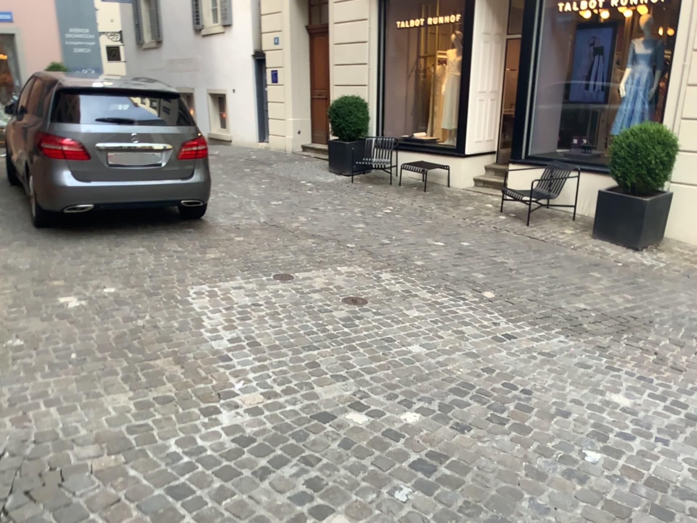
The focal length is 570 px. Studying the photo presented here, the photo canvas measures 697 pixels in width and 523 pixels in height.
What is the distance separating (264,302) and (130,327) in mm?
999

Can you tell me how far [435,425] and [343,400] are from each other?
48 cm

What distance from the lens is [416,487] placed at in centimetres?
223

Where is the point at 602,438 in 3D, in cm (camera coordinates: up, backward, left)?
(-85, -275, -124)

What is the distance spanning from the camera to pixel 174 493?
81.3 inches

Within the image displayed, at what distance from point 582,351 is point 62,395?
3195 mm

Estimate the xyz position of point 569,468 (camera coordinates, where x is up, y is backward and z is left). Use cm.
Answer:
(-89, -247, -98)

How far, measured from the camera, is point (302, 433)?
8.38 ft

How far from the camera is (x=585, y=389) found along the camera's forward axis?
3.29 metres

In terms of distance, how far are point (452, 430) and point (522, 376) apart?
2.97 feet

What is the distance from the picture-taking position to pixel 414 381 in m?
3.19

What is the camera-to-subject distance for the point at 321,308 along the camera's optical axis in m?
4.24

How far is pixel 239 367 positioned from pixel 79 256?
2.57 meters

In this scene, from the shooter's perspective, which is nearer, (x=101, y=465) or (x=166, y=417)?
(x=101, y=465)

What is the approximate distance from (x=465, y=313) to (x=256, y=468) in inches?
102

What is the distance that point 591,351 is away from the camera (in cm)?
392

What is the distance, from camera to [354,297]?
14.9 ft

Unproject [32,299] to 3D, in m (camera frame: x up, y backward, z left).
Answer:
(-0.26, -3.88, 2.10)

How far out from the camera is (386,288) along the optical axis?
4.84 meters
